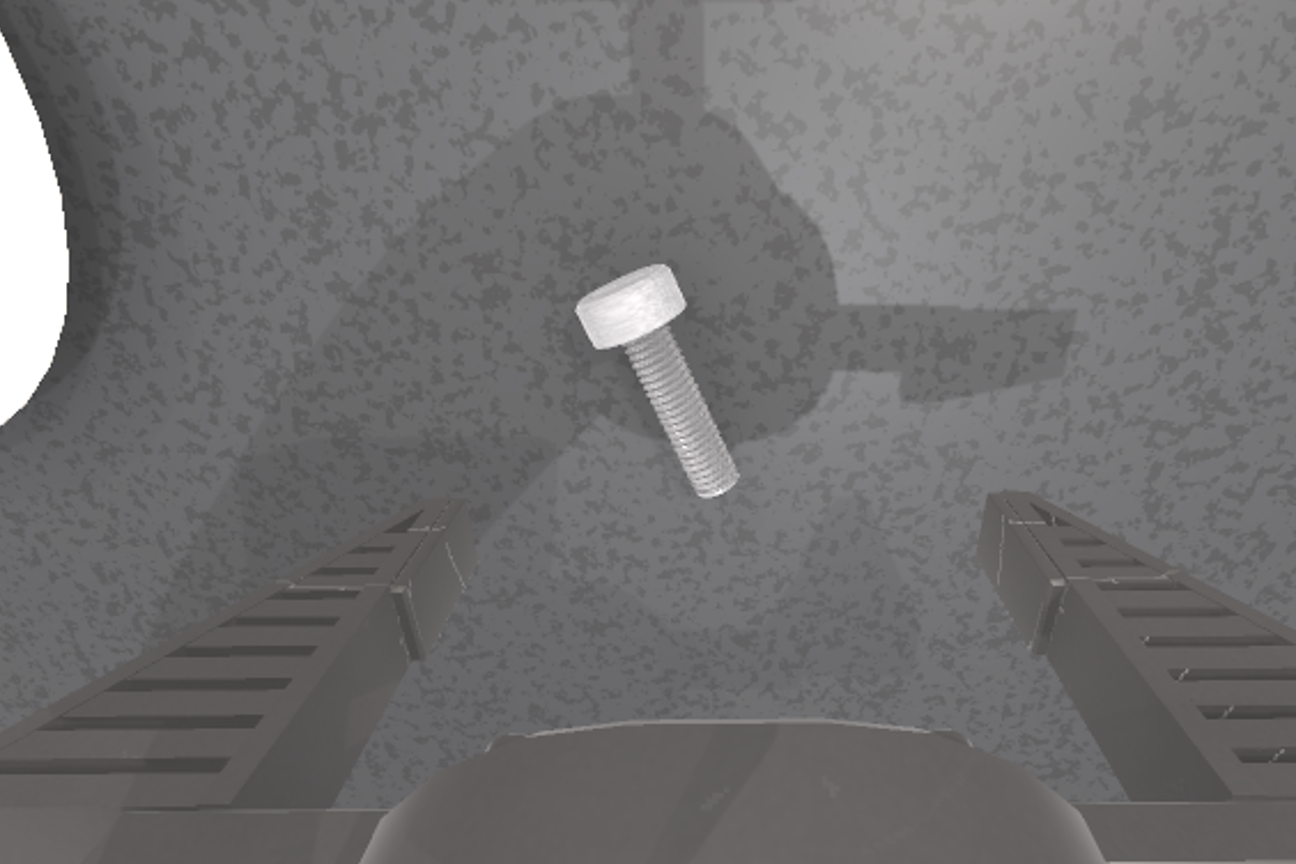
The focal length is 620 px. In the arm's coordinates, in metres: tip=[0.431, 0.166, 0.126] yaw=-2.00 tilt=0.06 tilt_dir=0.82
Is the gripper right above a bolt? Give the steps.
Bolt: at (660, 368)
Going straight down, the gripper lands at: (735, 407)
Offset right in the picture: about -0.016 m
Offset up in the picture: about 0.017 m
Picture right, in the arm's axes = (cos(yaw), sin(yaw)) = (cos(-2.00), sin(-2.00)) = (-0.416, -0.909)
Picture up, in the arm's axes = (-sin(yaw), cos(yaw)) = (0.909, -0.416)
Move = offset right * picture right + offset up * picture up = -0.016 * (-0.416, -0.909) + 0.017 * (0.909, -0.416) = (0.022, 0.007) m
Target = tip + move = (0.431, 0.166) + (0.022, 0.007) = (0.453, 0.173) m
Length of the move = sqrt(0.022^2 + 0.007^2) = 0.023 m
Lined up (within 0.02 m)? 0.023 >= 0.02, so no
